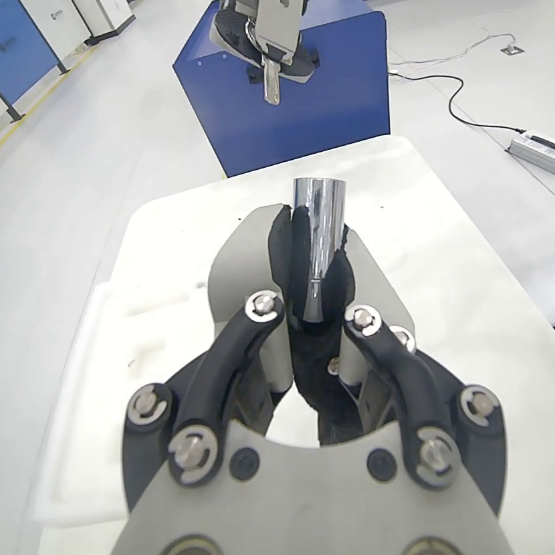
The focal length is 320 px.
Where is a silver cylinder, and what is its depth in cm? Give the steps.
Pixel: (319, 200)
Endpoints: (313, 322), (320, 178)
Apparent size = √((320 − 313)² + (322 − 178)²) = 144 px
True size ≈ 5.2 cm
Depth = focal length × true size ÷ apparent size = 320 × 5.2 ÷ 144 = 11.6 cm
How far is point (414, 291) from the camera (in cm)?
41.7
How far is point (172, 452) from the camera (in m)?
0.058
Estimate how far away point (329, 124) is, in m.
0.703
